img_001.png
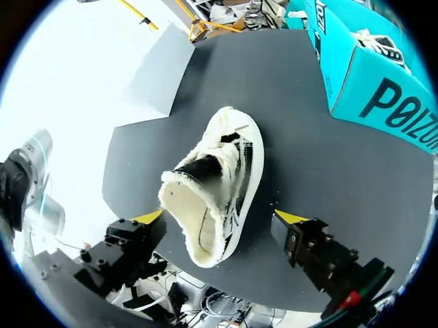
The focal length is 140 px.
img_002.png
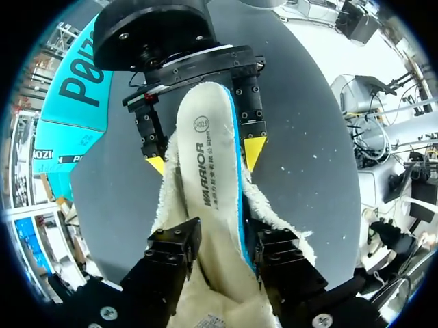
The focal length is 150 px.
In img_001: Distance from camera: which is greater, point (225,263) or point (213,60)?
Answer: Looks like point (213,60).
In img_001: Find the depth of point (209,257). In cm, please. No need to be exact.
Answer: The depth is 20 centimetres.
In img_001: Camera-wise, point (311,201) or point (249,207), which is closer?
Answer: The closer one is point (311,201).
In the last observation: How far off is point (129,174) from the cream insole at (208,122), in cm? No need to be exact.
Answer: Approximately 17 centimetres.
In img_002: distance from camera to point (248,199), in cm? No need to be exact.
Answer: It's 10 centimetres away.
